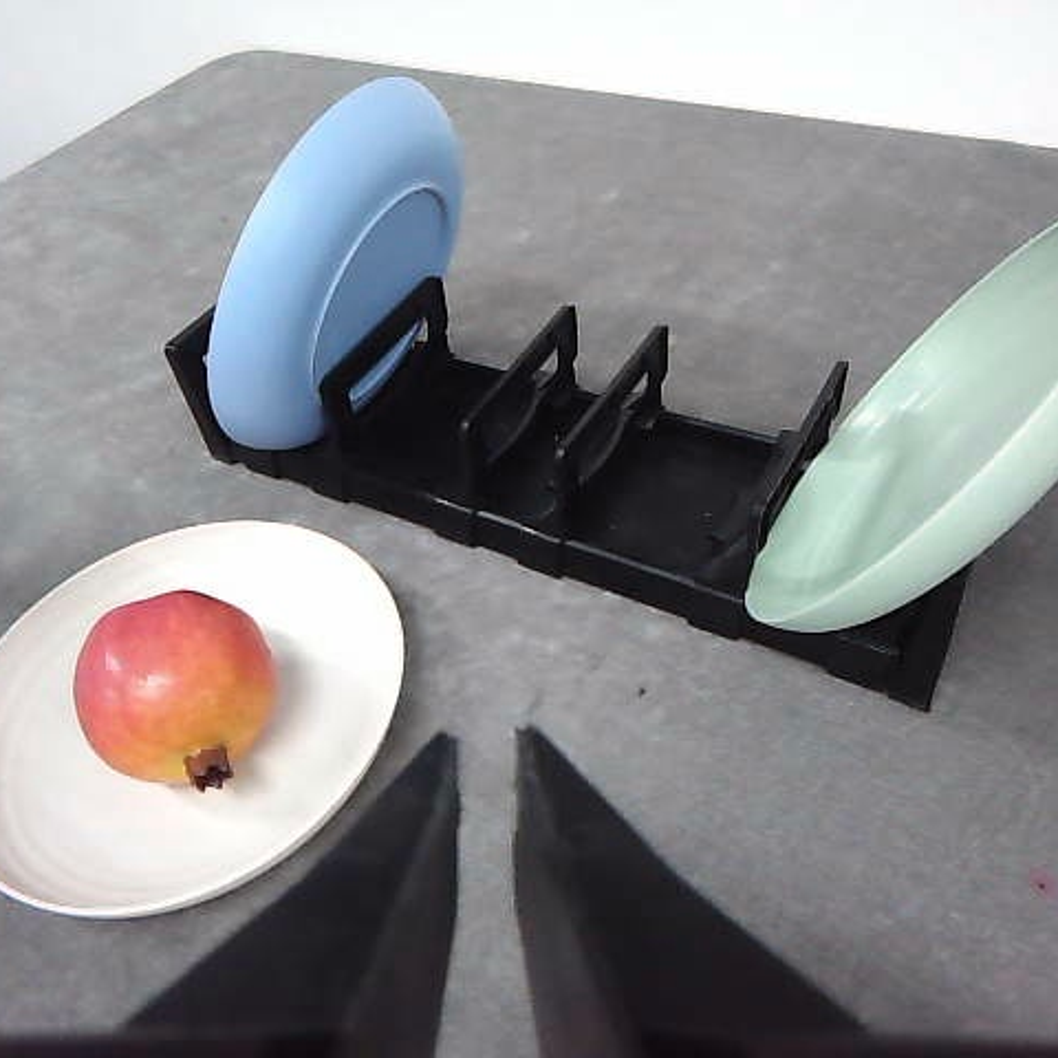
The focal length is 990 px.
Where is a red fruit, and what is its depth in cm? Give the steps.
Pixel: (173, 677)
Opposite edges: (75, 670), (271, 702)
Size in the image = √((271 - 75)² + (702 - 670)²) = 199 px
True size ≈ 7.8 cm
Depth = focal length × true size / size in the image = 990 × 7.8 / 199 = 38.8 cm
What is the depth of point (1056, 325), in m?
0.393
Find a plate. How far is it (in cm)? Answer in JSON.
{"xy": [60, 832], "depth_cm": 41.3}
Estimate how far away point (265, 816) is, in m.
0.411
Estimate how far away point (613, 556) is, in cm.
46.1
